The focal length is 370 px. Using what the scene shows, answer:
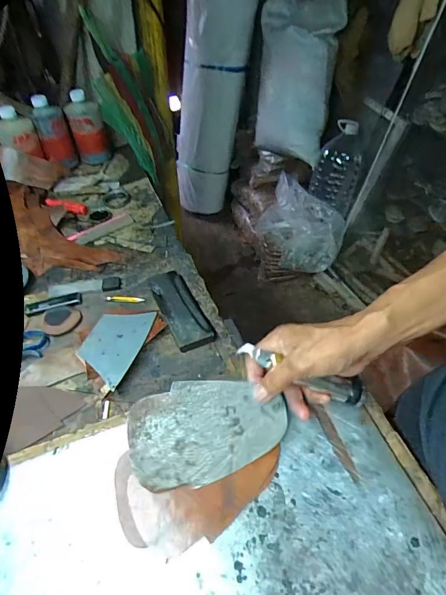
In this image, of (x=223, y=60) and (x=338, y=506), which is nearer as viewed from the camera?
(x=338, y=506)

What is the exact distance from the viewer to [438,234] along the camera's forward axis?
157.1 centimetres

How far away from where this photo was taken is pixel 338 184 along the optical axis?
1587 millimetres

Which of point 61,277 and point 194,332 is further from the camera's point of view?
point 61,277

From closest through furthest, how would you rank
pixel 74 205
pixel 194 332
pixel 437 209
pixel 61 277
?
pixel 194 332
pixel 61 277
pixel 74 205
pixel 437 209

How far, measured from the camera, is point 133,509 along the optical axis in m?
0.365

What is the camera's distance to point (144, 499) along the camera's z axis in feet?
1.214

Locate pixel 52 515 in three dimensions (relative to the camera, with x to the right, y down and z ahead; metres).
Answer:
(-0.168, 0.215, 0.368)

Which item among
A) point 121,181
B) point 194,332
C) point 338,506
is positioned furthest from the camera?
point 121,181

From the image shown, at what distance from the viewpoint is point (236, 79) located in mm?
1731

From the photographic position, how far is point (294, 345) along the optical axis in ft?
1.212

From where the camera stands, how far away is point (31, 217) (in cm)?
68.4

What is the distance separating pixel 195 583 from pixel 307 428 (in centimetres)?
17.6

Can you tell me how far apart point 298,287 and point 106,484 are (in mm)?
1455

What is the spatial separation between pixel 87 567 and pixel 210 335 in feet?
0.925

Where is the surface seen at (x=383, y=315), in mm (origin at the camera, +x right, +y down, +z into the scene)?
(150, 17, 349)

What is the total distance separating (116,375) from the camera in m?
0.476

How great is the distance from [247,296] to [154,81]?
3.138ft

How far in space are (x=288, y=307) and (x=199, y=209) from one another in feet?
2.731

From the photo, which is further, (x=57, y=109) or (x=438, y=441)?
(x=57, y=109)

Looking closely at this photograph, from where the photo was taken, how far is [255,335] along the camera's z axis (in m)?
1.629

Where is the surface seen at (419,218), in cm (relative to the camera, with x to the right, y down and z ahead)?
(83.9, -33.8, 159.0)

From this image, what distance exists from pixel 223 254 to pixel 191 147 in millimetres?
554
